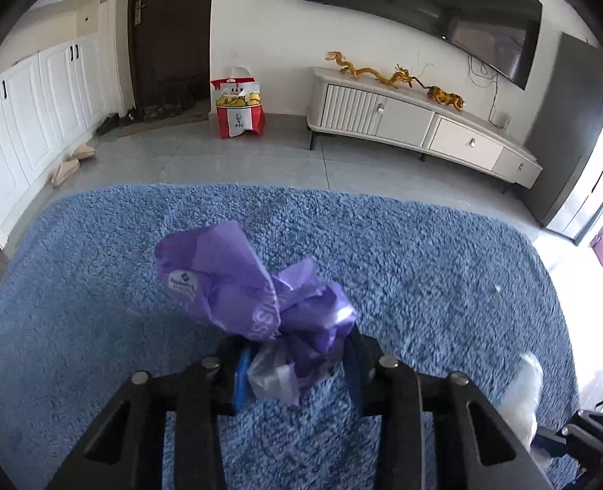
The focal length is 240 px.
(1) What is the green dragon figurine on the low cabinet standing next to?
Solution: The dragon figurine is golden, not green.
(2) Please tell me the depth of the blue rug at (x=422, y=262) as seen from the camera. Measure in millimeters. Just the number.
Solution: 161
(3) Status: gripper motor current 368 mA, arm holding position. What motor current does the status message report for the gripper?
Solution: The reported gripper motor current is 368 mA.
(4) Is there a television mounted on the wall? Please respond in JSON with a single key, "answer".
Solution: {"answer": "yes"}
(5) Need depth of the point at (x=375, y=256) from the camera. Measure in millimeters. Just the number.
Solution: 161
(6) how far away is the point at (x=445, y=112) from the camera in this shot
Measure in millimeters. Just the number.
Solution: 983
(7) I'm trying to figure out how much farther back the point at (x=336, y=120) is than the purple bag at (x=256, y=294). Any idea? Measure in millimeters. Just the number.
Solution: 999
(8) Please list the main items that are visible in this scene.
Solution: Purple wrapper, black gripper, rug, cabinets, television, golden dragon figurine, shopping bag, shoes, door
